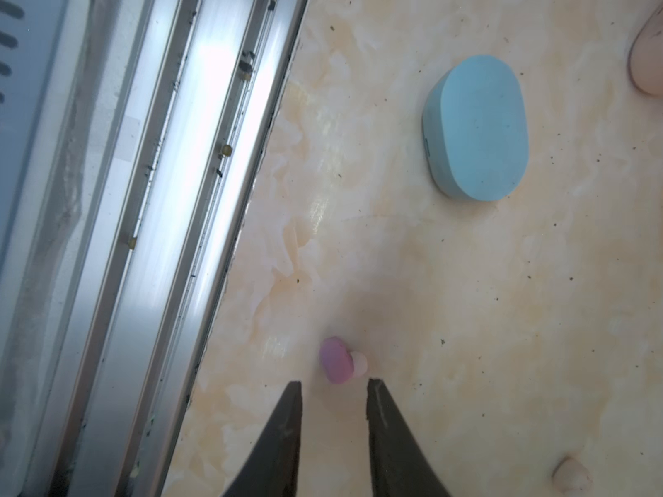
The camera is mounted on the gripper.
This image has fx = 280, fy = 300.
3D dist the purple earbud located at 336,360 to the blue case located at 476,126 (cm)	12.0
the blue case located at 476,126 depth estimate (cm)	11.9
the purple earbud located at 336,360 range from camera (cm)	14.0
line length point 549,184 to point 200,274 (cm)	19.5
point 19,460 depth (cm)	13.7
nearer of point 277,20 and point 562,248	point 277,20
